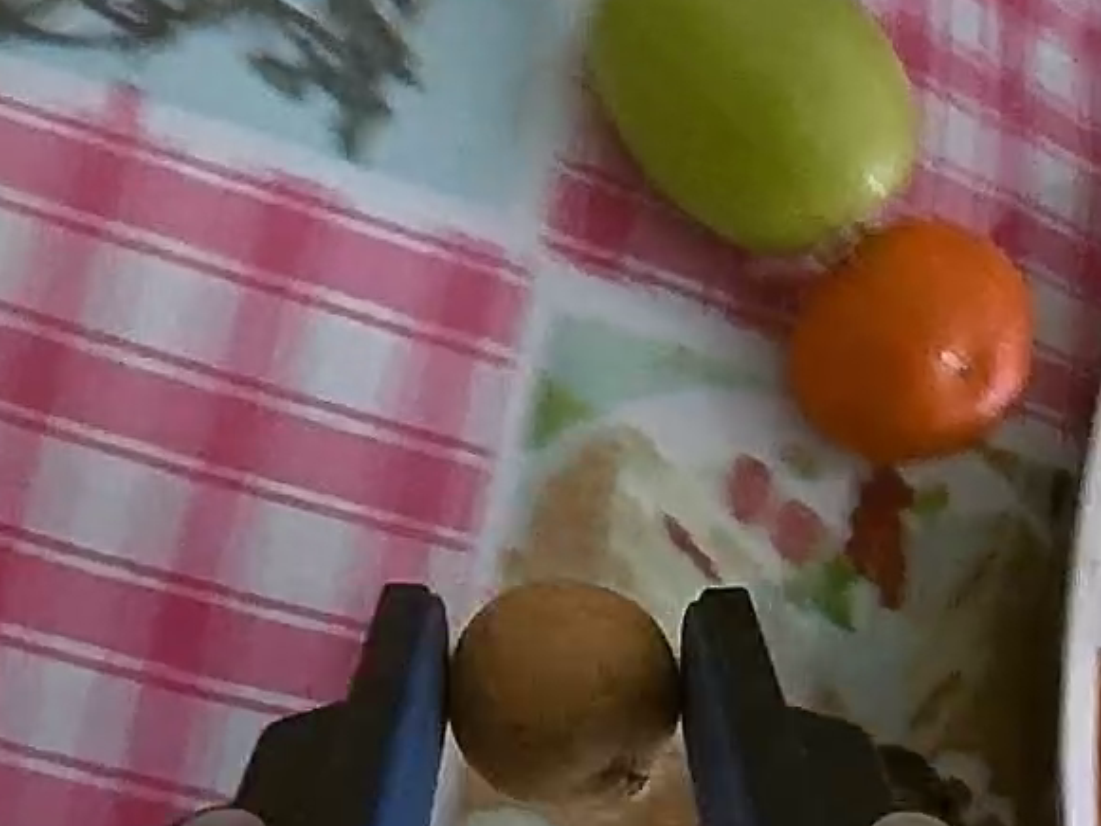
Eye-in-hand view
From the camera's view, to catch the small brown fruit seen at (565, 677) before it topples sideways into the orange seen at (912, 341), put the support on its right or left side?
Right
In standard pixel coordinates, does the green fruit seen at (743, 78) have a smaller x-coordinate than the small brown fruit seen at (565, 677)?
No
Which direction should the green fruit seen at (743, 78) be nudged, right or left, to bring it sideways toward the orange seen at (912, 341) in the picture?
Right
